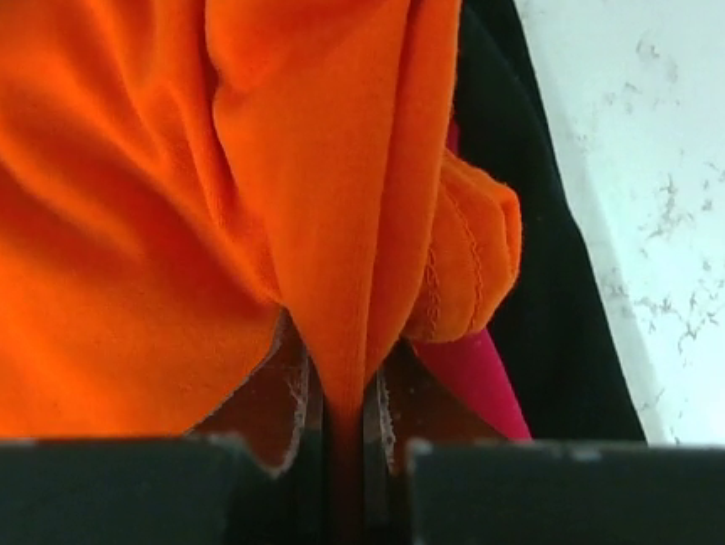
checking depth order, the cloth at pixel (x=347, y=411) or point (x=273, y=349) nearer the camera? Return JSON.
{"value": "cloth at pixel (x=347, y=411)"}
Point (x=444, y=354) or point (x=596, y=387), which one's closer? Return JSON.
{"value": "point (x=444, y=354)"}
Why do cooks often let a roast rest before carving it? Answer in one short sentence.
Resting helps the meat keep its juices when it is cut.
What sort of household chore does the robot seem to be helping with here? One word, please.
Laundry
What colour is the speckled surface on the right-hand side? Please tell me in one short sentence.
It is white with grey specks.
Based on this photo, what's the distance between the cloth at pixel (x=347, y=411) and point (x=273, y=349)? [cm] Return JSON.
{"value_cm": 2.6}
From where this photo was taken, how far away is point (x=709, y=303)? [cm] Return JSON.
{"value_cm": 20.8}
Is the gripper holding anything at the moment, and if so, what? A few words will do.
A pinched fold of orange fabric
